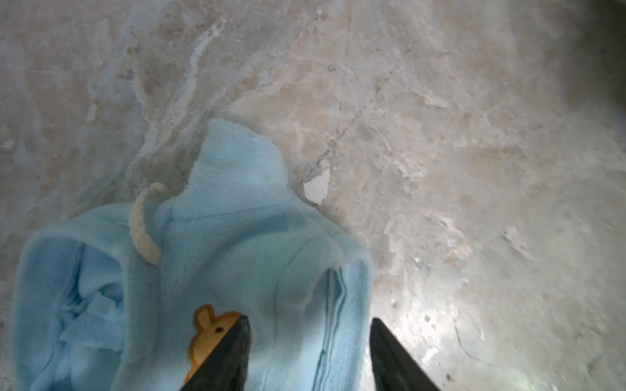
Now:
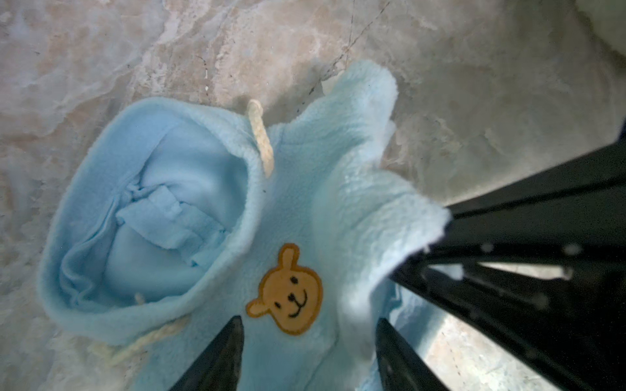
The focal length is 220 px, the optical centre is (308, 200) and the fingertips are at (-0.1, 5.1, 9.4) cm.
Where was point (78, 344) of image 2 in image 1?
out of view
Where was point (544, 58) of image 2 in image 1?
[601, 128]
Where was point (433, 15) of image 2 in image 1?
[443, 88]
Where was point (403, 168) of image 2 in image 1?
[396, 280]
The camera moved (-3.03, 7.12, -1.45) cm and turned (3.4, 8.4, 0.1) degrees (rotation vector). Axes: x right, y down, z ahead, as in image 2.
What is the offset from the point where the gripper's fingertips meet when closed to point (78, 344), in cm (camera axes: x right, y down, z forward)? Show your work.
Match in image 1: out of view, so can't triangulate
Estimated depth ~ 11.4 cm
Right of the camera ~ -12.0 cm
Down from the camera ~ 7.0 cm
Offset = (right, down, depth) - fingertips = (-12.0, 7.0, 11.4) - (-0.1, 5.1, 9.4) = (-11.9, 1.9, 2.0) cm
Between the fingers? no
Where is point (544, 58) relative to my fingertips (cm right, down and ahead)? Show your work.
Match in image 1: (601, 128)
Lens distortion: small
Without the rotation = (601, 128) rotated by (-3.4, -8.4, -0.1) degrees = (522, 152)
Disparity in y = 152 - 58 = 94 px
Pixels from centre = 152 - 200 = -48 px
Depth = (focal length * move down - pixels from centre * move ahead) / disparity = (220 * 7.12 - (-48) * (-1.45)) / 94 = (1566.4 - 69.6) / 94 = 1496.8 / 94 = 15.9 cm
Right of the camera ~ 17.1 cm
Down from the camera ~ -9.7 cm
Offset = (right, down, depth) - fingertips = (17.1, -9.7, 15.9) - (-0.1, 5.1, 9.4) = (17.2, -14.8, 6.5) cm
Between the fingers? no
